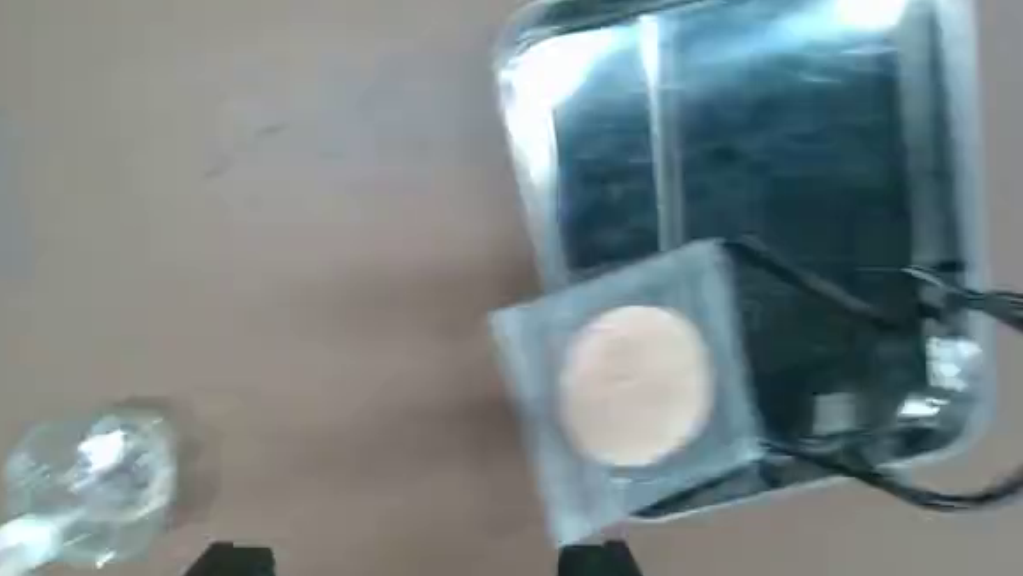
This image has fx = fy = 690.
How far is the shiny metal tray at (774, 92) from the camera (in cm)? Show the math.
Physical size ≈ 22.5 cm
Opposite edges: (509, 138), (973, 105)
Size in the image = √((973 − 509)² + (138 − 105)²) = 465 px
Distance = focal length × physical size / size in the image = 690 × 22.5 / 465 = 33.4 cm
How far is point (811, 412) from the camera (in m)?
0.369
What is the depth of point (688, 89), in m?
0.332
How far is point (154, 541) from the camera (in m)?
0.385
